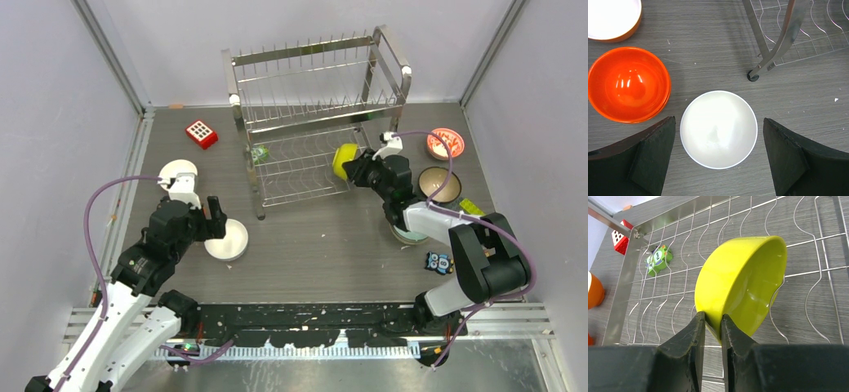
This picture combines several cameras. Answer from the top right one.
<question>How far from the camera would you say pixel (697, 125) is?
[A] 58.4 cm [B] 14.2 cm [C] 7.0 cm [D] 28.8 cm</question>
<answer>D</answer>
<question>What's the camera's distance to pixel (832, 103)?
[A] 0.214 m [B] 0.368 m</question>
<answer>B</answer>
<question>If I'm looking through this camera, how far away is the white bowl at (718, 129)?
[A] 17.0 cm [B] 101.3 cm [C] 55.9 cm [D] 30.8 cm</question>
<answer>D</answer>
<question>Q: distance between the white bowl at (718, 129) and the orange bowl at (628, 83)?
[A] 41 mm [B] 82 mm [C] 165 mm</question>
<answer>C</answer>
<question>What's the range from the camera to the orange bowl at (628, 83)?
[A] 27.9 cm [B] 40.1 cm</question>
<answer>A</answer>
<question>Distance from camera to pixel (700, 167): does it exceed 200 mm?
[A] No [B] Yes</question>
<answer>B</answer>
